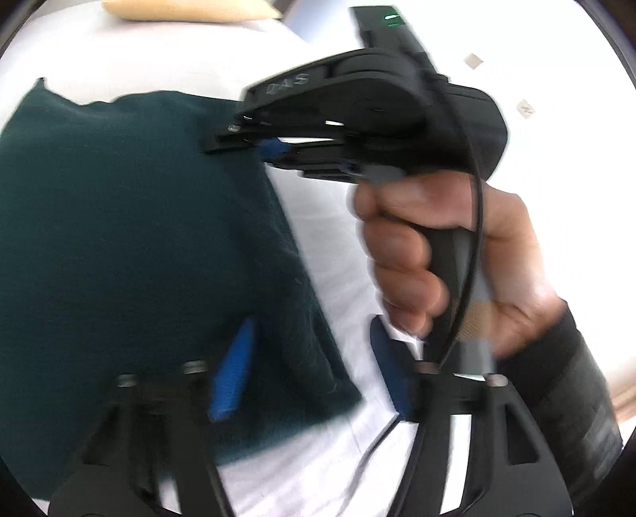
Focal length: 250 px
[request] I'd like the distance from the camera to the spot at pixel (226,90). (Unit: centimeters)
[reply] 24.1 cm
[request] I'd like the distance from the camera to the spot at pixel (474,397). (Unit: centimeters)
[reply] 6.1 cm
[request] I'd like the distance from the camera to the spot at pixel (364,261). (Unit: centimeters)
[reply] 21.8 cm
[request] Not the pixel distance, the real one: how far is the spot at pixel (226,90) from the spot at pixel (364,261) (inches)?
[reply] 10.4 in
